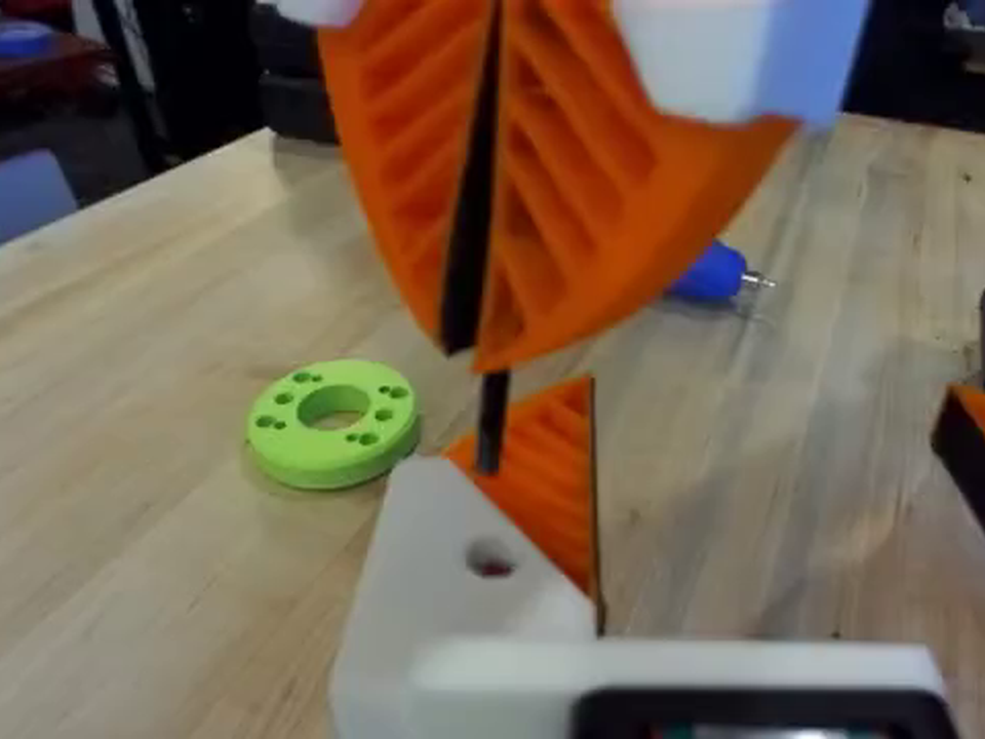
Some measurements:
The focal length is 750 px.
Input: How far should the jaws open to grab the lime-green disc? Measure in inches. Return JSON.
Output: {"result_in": 3}
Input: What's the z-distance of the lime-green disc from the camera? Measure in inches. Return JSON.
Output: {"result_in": 17}
